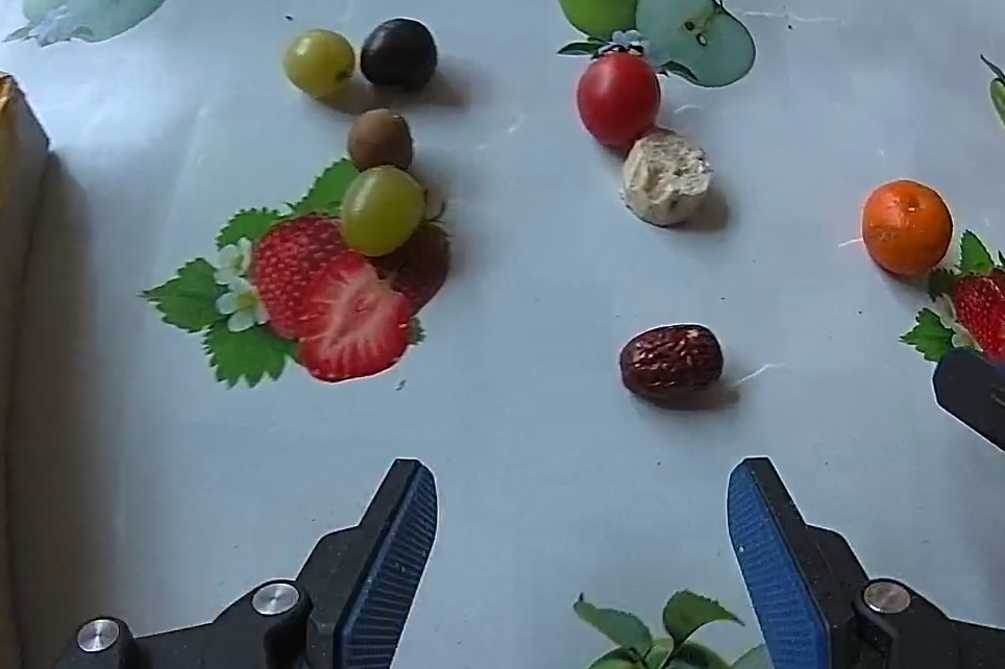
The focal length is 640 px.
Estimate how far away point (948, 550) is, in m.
0.18
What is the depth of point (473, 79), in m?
0.22
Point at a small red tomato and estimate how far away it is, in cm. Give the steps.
Pixel: (620, 85)
Endpoints: (590, 62), (646, 131)
Size in pixels = sqrt((646 - 590)**2 + (131 - 62)**2) = 89 px
Real size ~ 3.1 cm
Depth = focal length * real size / size in pixels = 640 * 3.1 / 89 = 22.3 cm
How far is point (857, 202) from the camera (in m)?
0.24
